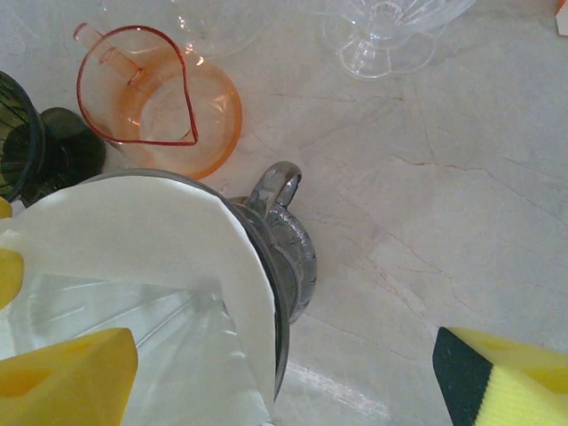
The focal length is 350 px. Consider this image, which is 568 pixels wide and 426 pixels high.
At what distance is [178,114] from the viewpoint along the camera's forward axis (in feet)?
0.988

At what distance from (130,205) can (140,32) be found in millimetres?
158

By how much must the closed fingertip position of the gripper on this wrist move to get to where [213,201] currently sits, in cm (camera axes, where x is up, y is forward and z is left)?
(3.9, 1.5, 2.2)

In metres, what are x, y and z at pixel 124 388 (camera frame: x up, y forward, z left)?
(-0.044, 0.088, 0.039)

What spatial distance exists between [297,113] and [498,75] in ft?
0.513

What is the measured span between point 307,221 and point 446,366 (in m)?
0.198

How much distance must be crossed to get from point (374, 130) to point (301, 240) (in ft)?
0.350

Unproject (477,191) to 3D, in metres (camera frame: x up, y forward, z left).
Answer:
(0.017, 0.263, -0.150)

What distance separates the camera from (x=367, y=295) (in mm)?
271

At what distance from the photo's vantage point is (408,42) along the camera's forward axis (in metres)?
0.276

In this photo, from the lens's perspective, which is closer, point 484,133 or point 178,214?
point 178,214

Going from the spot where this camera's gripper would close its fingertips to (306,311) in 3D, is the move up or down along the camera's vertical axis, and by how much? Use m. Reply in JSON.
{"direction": "down", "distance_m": 0.043}

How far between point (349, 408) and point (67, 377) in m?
0.254

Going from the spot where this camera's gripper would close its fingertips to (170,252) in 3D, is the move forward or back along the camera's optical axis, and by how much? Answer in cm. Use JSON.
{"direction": "forward", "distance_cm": 2.7}

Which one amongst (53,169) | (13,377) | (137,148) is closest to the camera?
(13,377)

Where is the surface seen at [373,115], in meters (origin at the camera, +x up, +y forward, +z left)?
(0.078, 0.277, -0.074)

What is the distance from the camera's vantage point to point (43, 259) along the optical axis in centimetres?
11.8

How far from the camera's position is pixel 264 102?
0.955ft

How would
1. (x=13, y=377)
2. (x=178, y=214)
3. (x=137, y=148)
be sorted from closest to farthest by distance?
(x=13, y=377), (x=178, y=214), (x=137, y=148)

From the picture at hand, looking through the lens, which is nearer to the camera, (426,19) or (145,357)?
(145,357)

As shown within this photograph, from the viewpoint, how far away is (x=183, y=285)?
122mm

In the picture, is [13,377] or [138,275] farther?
[138,275]

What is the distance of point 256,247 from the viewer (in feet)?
0.355

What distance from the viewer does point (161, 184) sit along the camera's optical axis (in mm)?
109

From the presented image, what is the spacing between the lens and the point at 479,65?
0.878 feet

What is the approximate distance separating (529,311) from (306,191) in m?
0.187

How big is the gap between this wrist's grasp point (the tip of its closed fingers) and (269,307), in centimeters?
1.6
